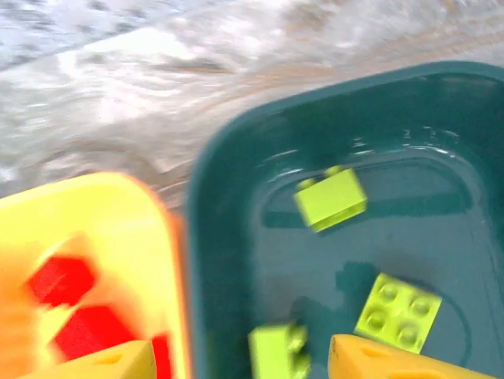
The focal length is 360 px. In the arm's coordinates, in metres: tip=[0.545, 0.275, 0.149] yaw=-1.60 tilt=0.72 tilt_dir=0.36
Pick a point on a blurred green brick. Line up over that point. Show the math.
Blurred green brick: at (280, 359)
Going straight down, the gripper lands at: (308, 322)
Offset right in the image ≈ -0.011 m
Offset up in the image ≈ -0.016 m
Image right, in the arm's axes = (cos(yaw), sin(yaw)) = (cos(-1.60), sin(-1.60)) = (-0.029, -1.000)
Image up, in the arm's axes = (-sin(yaw), cos(yaw)) = (1.000, -0.029)
Move = offset right · image right + offset up · image up = -0.011 · (-0.029, -1.000) + (-0.016) · (1.000, -0.029) = (-0.016, 0.011) m
Target = tip + move = (0.545, 0.275) + (-0.016, 0.011) = (0.529, 0.286) m
Length of the move = √((-0.016)² + 0.011²) = 0.019 m
Lined up already (within 0.02 m)? 0.019 < 0.02, so yes
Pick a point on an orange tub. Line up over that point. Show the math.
Orange tub: at (118, 219)
Going straight down, the gripper lands at: (308, 322)
Offset right in the image ≈ -0.127 m
Offset up in the image ≈ 0.070 m
Image right, in the arm's axes = (cos(yaw), sin(yaw)) = (cos(-1.60), sin(-1.60)) = (-0.029, -1.000)
Image up, in the arm's axes = (-sin(yaw), cos(yaw)) = (1.000, -0.029)
Move = offset right · image right + offset up · image up = -0.127 · (-0.029, -1.000) + 0.070 · (1.000, -0.029) = (0.074, 0.125) m
Target = tip + move = (0.545, 0.275) + (0.074, 0.125) = (0.619, 0.400) m
Length of the move = √(0.074² + 0.125²) = 0.145 m
Lined up already (within 0.02 m)? 0.145 ≥ 0.02, so no
